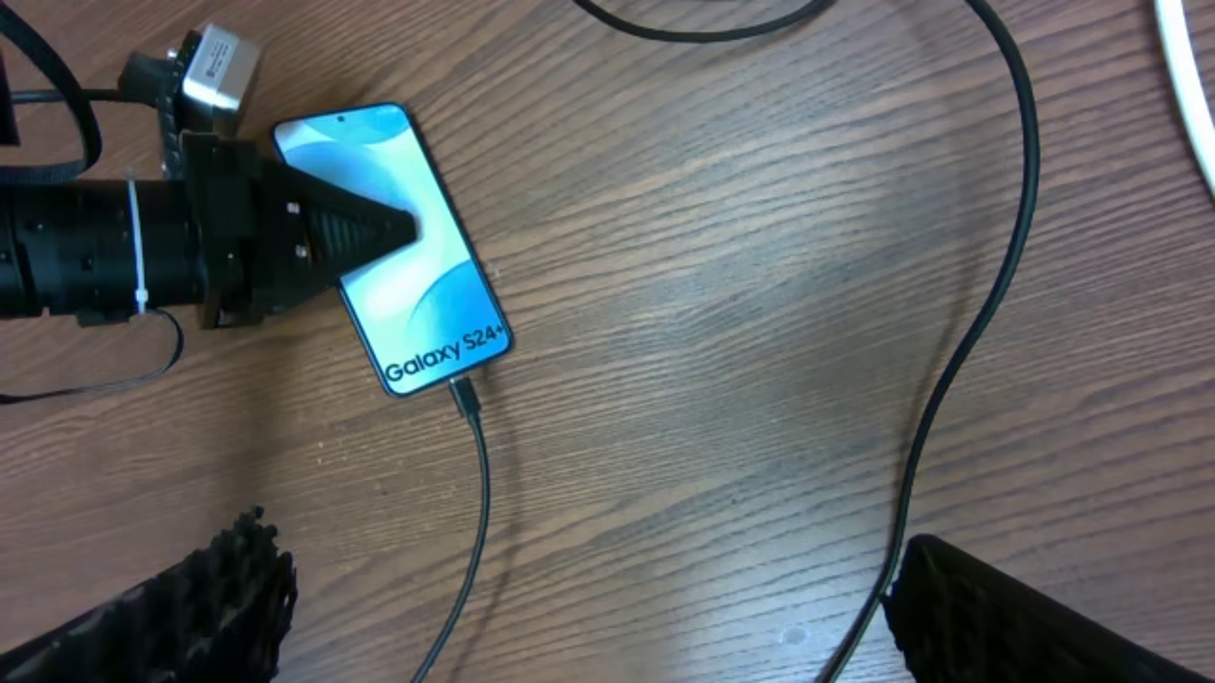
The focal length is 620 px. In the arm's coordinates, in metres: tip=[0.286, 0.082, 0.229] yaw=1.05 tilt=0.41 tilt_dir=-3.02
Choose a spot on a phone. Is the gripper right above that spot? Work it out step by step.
Phone: pixel (424, 310)
Where the gripper would land: (719, 357)
Gap right in the picture ≈ -0.162 m
Gap up in the picture ≈ 0.023 m
Picture right, in the arm's axes = (cos(yaw), sin(yaw)) = (cos(1.05), sin(1.05)) = (0.498, 0.867)
Picture up, in the arm's axes = (-sin(yaw), cos(yaw)) = (-0.867, 0.498)
Move = gap right × picture right + gap up × picture up = -0.162 × (0.498, 0.867) + 0.023 × (-0.867, 0.498) = (-0.101, -0.129) m
New position = tip + move = (0.286, 0.082) + (-0.101, -0.129) = (0.185, -0.047) m
Distance to move = √((-0.101)² + (-0.129)²) = 0.164 m
Lined up (within 0.02 m)? 0.164 ≥ 0.02, so no
